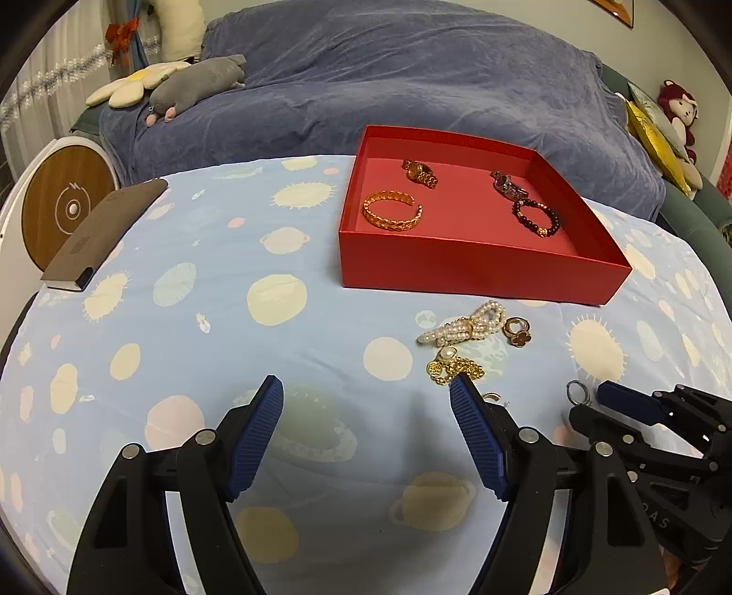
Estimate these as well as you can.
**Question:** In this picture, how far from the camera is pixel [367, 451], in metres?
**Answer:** Around 0.134m.

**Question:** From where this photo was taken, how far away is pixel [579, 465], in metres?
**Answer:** It's about 0.060m away.

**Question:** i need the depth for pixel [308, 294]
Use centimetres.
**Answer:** Depth: 19.8cm.

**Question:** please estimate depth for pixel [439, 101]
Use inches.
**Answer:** Estimated at 24.7in.

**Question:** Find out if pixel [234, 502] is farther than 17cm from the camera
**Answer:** no

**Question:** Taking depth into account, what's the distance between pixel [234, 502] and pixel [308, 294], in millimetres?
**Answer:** About 144mm, straight-line.

